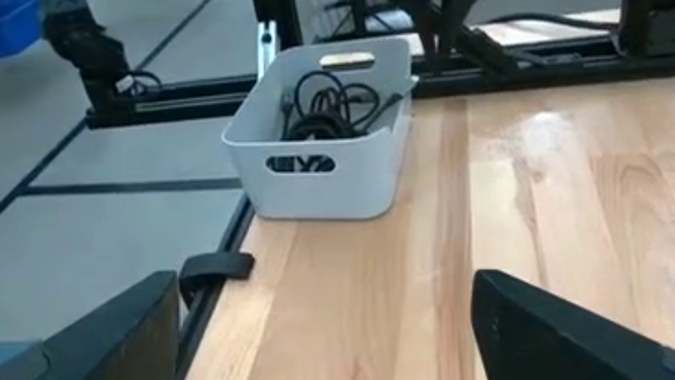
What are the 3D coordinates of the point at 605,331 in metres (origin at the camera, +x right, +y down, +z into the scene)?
(0.035, 0.019, 0.083)

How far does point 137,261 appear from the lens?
181.0 cm

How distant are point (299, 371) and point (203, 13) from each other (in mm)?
3619

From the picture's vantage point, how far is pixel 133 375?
7.7 cm

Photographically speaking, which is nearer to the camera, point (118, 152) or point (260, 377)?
point (260, 377)

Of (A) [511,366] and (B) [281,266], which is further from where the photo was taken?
(B) [281,266]

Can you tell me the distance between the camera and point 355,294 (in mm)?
430

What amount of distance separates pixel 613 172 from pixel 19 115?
125.40 inches

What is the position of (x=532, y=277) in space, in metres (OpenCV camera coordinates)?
(0.128, 0.059, 0.417)

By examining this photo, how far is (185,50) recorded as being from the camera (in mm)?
3189

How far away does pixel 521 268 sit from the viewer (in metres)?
0.427

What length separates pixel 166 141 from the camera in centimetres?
247.1

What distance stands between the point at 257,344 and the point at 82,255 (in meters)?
1.684

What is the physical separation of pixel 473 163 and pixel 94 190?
1.982 m

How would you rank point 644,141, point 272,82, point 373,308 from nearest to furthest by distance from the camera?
point 373,308 < point 644,141 < point 272,82

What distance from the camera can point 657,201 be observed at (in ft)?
1.510

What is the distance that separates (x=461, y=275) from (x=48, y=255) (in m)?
1.835

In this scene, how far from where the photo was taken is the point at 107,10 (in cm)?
418.1

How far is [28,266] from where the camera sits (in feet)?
6.150

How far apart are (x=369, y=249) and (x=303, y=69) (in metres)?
0.233

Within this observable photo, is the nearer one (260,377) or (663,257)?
(260,377)

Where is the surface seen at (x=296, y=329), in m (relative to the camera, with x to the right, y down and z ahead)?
(-0.030, 0.096, 0.410)

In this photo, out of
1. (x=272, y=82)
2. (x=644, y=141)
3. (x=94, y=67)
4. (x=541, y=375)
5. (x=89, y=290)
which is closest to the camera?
(x=541, y=375)
